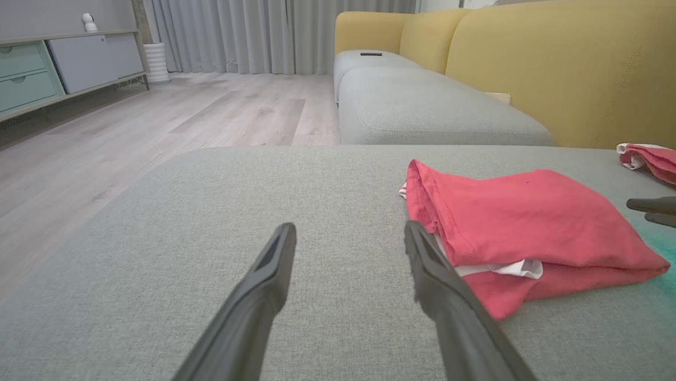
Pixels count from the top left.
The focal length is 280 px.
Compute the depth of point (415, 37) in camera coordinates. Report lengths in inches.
86.9 in
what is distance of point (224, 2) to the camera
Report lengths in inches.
131.1 in
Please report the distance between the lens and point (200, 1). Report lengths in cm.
331.5 cm
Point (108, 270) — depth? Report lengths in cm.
25.1 cm
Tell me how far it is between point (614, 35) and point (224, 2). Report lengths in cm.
379.8 cm
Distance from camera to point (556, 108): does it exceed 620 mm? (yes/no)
Yes
